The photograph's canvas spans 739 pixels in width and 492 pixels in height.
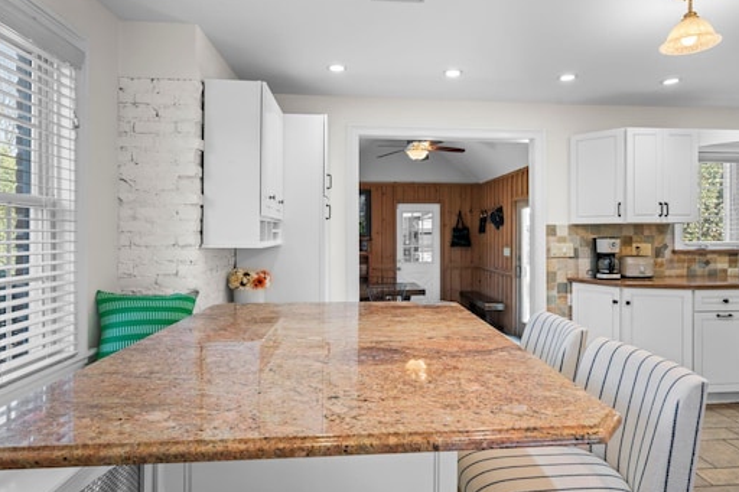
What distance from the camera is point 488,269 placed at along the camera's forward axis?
323 inches

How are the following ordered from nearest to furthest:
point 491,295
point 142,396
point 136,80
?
point 142,396
point 136,80
point 491,295

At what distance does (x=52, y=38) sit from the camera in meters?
2.25

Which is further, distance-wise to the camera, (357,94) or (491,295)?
(491,295)

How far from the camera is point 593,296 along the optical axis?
4.23 m

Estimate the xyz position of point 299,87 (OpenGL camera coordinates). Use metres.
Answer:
(-0.54, 1.23, -4.09)

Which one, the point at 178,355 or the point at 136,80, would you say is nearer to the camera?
the point at 178,355

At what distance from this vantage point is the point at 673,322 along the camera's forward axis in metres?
3.87

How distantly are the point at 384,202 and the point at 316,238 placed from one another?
505cm

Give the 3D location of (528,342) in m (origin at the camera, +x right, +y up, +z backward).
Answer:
(0.70, -0.42, -2.25)

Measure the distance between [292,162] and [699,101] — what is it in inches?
138

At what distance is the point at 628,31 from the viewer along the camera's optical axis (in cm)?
287

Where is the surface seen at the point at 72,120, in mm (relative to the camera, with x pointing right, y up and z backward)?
(-1333, 568, -2440)

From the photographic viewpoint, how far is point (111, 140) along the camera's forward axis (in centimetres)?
276

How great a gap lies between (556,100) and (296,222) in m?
2.43

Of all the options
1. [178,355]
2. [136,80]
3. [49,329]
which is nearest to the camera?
[178,355]

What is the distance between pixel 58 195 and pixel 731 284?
4.39 m

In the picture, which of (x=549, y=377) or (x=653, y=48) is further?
(x=653, y=48)

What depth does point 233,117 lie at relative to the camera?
2992 millimetres

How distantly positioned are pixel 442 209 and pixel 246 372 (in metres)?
7.83

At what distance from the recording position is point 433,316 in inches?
80.2

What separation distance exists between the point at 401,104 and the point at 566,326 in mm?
2915

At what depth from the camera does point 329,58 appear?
3.41 metres
